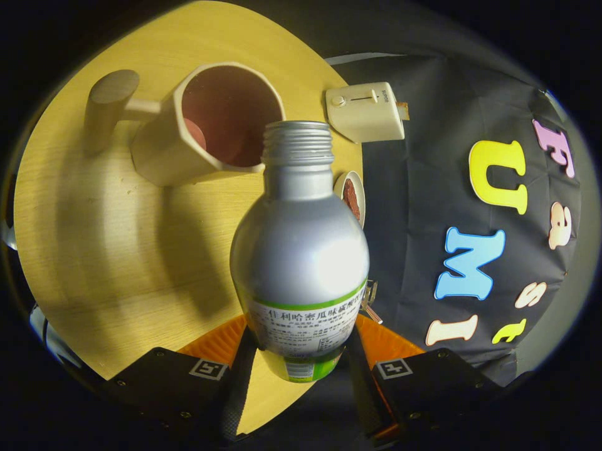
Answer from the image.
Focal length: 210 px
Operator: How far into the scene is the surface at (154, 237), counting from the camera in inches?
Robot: 8 inches.
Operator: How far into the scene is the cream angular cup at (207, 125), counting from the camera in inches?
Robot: 8 inches.
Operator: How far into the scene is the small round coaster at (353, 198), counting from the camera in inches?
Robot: 22 inches.
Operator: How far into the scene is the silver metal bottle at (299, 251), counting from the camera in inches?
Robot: 3 inches.
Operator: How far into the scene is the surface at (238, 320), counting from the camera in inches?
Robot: 5 inches.
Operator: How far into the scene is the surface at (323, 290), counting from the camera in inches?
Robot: 3 inches.
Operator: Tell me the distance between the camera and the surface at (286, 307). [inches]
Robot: 3 inches.
